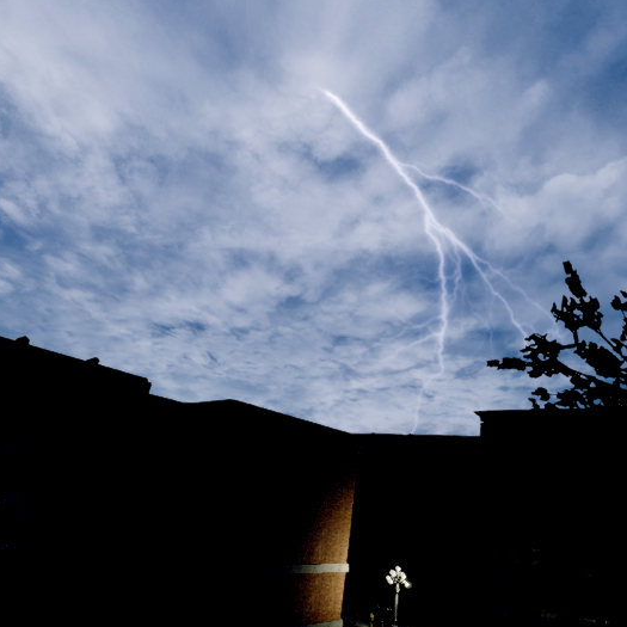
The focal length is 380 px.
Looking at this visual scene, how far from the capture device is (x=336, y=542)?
799 inches

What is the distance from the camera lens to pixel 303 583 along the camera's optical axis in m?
18.4

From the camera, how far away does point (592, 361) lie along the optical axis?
165 inches

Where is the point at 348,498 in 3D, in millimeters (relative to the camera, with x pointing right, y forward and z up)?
(1983, 21548, -10628)

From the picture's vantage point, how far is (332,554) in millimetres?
19964

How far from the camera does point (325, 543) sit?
1980cm

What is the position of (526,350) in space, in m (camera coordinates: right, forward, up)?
(2.53, 4.49, -0.42)

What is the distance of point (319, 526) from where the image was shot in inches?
778

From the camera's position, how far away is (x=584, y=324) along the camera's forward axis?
4098 millimetres

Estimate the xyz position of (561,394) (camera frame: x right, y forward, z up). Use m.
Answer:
(2.56, 3.85, -0.82)

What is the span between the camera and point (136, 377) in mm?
34310

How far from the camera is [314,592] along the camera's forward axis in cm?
1870
